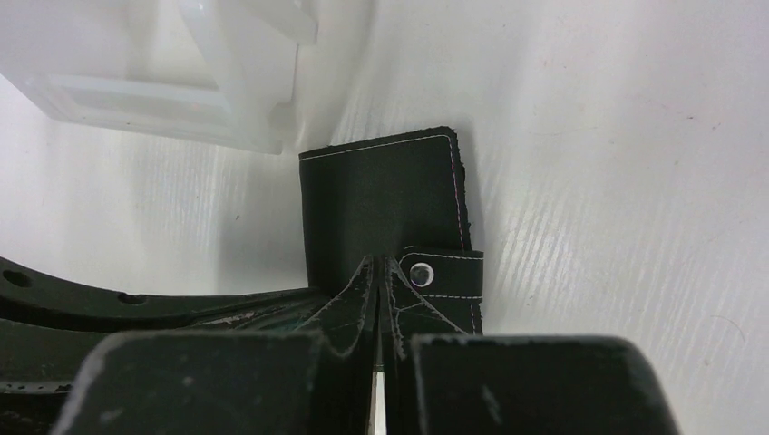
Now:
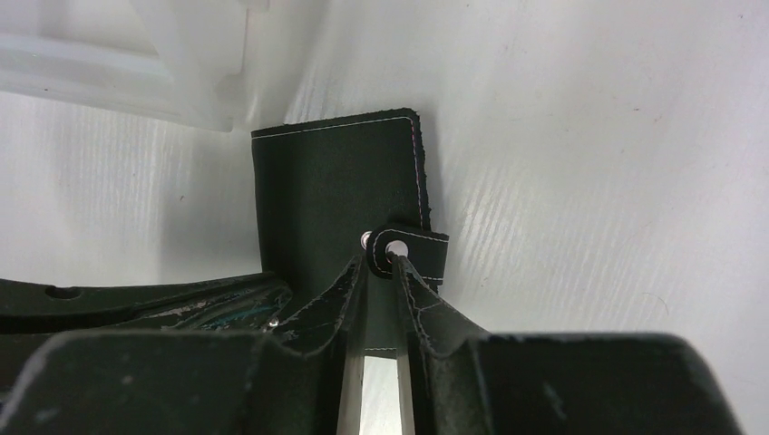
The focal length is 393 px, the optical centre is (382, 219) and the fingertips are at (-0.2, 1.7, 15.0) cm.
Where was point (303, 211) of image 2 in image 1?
[346, 228]
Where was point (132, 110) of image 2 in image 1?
[195, 137]
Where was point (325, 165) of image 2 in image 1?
[367, 183]
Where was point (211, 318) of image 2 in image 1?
[259, 328]
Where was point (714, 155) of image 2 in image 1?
out of view
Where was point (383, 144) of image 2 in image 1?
[421, 162]
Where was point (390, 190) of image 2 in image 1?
[429, 206]
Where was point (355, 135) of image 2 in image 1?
[394, 154]
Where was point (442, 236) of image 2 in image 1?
[475, 254]
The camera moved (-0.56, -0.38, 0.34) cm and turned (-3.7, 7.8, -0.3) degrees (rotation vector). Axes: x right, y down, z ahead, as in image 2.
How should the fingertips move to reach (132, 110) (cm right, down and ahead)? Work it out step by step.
In image 1: (195, 137)
Lens distortion: small, but the parallax is too slight for a reliable depth
Estimated depth ≈ 15.3 cm
Right of the camera = (x - centre x) * depth / focal length = (132 - 382) * 15.3 / 393 = -9.7 cm
Down from the camera = (y - centre y) * depth / focal length = (110 - 219) * 15.3 / 393 = -4.2 cm
Offset = (right, down, depth) - fingertips = (-9.7, -4.2, 15.3) - (-0.2, 1.7, 15.0) = (-9.5, -5.9, 0.3) cm
Between the fingers? no
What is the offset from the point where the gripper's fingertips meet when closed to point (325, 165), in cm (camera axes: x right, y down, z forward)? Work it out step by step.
In image 1: (367, 183)
Lens distortion: small
Corrected for the turn = (367, 183) rotated by (3.7, -7.8, 0.3) degrees = (313, 156)
Shift in x = 313 - 325 = -12 px
Pixels from centre = 313 - 382 = -69 px
Depth = (focal length * move right - pixels from centre * move ahead) / shift = (393 * (-0.56) - (-69) * 0.34) / (-12) = (-220.08 - (-23.46)) / (-12) = -196.62 / (-12) = 16.4 cm
Right of the camera = (x - centre x) * depth / focal length = (325 - 382) * 16.4 / 393 = -2.4 cm
Down from the camera = (y - centre y) * depth / focal length = (165 - 219) * 16.4 / 393 = -2.3 cm
Offset = (right, down, depth) - fingertips = (-2.4, -2.3, 16.4) - (-0.2, 1.7, 15.0) = (-2.2, -4.0, 1.4) cm
Between the fingers? no
